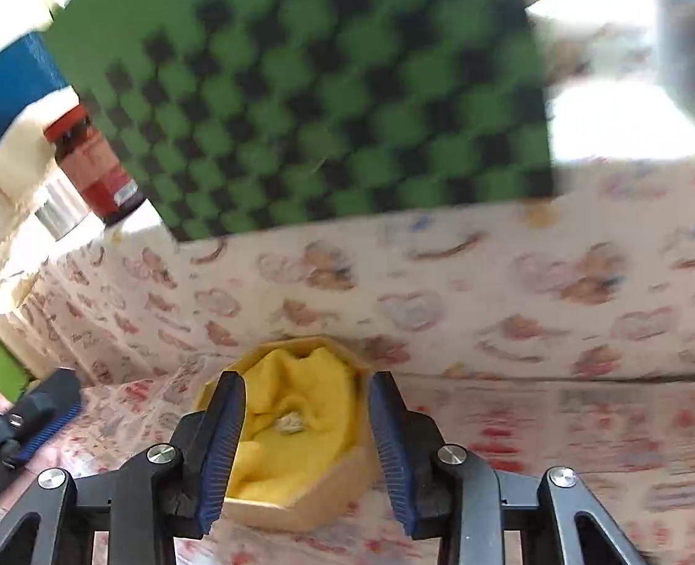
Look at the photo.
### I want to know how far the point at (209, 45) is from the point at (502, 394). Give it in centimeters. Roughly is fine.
23

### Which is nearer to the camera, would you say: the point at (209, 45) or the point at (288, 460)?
point at (209, 45)

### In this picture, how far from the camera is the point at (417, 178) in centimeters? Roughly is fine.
12

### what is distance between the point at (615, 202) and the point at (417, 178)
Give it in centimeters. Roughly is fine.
8

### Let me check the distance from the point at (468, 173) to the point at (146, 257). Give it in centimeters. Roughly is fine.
22

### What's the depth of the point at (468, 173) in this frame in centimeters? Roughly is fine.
11

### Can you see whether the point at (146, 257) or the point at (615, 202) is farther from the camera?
point at (146, 257)

